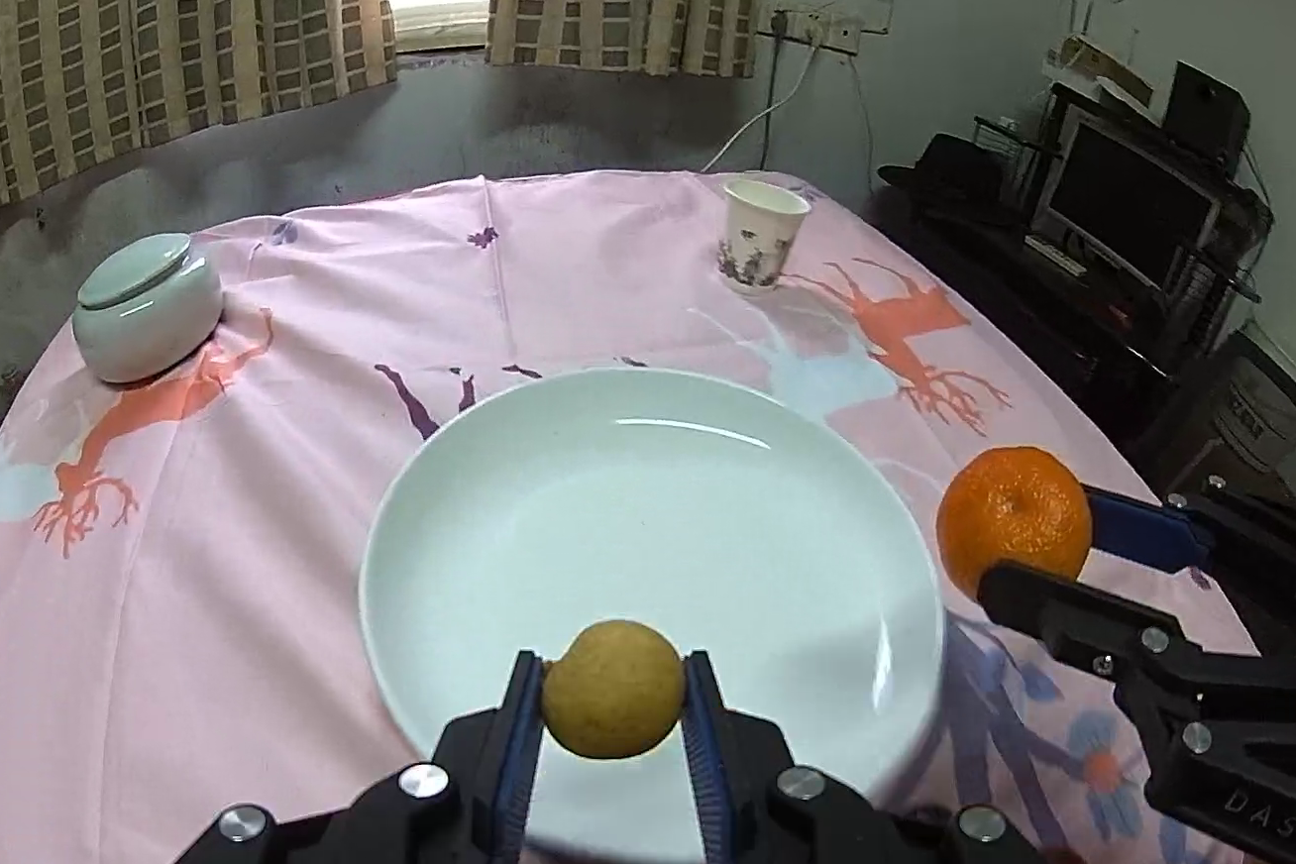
The width of the small yellow-tan fruit seen at (611, 699) is 2.7 cm.
The distance from the camera to the orange seen at (1014, 502) comes out to 12.8 cm.
From where the picture was taken, the small yellow-tan fruit seen at (611, 699) is about 10.7 cm away.
